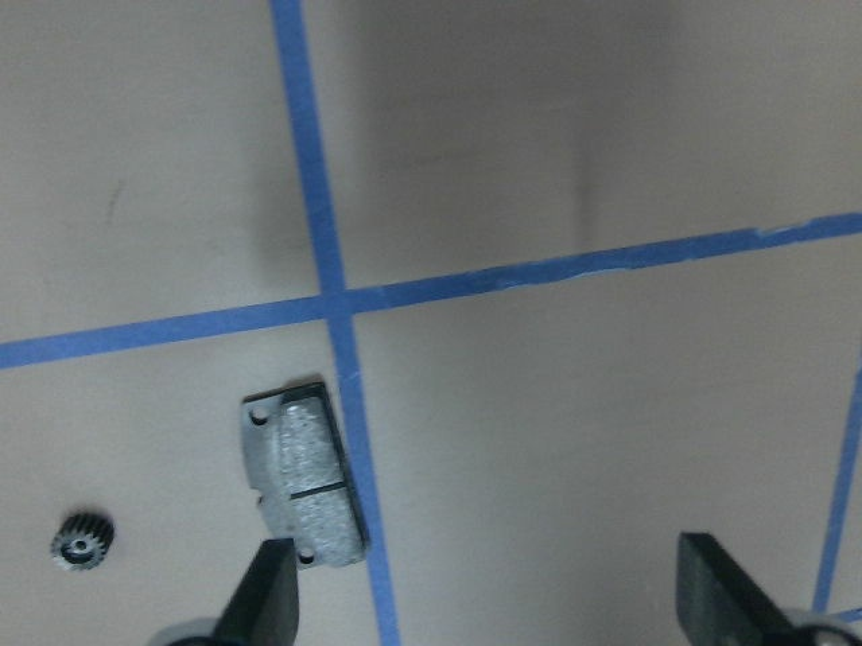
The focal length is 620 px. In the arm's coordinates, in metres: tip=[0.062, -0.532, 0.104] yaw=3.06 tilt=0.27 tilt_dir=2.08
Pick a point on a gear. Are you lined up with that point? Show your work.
Gear: pixel (82, 541)
Where the gripper would land: (425, 378)
Gap right in the image ≈ -0.148 m
Gap up in the image ≈ -0.061 m
Image right, in the arm's axes = (cos(yaw), sin(yaw)) = (cos(3.06), sin(3.06)) = (-0.997, 0.082)
Image up, in the arm's axes = (-sin(yaw), cos(yaw)) = (-0.082, -0.997)
Move = gap right · image right + gap up · image up = -0.148 · (-0.997, 0.082) + (-0.061) · (-0.082, -0.997) = (0.153, 0.049) m
New position = tip + move = (0.062, -0.532) + (0.153, 0.049) = (0.215, -0.483) m
Distance to move = √(0.153² + 0.049²) = 0.161 m
Lined up (within 0.02 m)? 0.161 ≥ 0.02, so no
